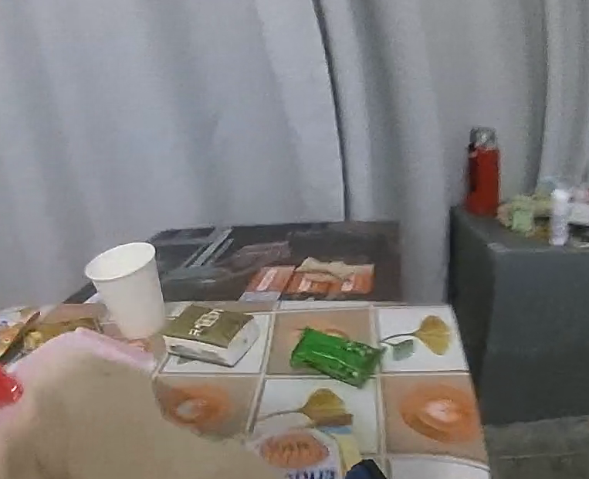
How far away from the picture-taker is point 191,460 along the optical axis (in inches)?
5.83

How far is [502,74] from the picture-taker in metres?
1.043

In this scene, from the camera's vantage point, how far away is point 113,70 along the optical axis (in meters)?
1.057

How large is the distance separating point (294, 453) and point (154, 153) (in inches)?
38.20

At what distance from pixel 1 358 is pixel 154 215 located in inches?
29.46

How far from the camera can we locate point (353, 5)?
0.909 meters

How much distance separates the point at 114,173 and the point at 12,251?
42.4 centimetres

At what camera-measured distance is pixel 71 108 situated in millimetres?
1090

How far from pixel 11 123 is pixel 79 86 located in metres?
0.216

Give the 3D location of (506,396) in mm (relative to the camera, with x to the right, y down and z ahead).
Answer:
(481, 302, 928)

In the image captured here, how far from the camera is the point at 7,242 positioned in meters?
1.211

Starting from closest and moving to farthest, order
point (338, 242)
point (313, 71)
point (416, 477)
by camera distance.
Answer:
point (416, 477), point (338, 242), point (313, 71)

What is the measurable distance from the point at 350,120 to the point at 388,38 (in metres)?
0.208

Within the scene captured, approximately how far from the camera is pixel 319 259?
0.788 meters

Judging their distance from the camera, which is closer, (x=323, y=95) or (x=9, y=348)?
(x=9, y=348)

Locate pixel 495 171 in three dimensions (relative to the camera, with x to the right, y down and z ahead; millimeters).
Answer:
(471, -172, 1030)

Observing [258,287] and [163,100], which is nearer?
[258,287]

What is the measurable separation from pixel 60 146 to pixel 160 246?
1.487ft

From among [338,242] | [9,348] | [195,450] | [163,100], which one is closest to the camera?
[195,450]

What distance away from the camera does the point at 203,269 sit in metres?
0.808

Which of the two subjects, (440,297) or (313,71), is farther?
(440,297)

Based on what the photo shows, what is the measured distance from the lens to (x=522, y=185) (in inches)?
44.94

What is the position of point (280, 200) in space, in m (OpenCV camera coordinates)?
(-0.031, -0.093, 1.147)
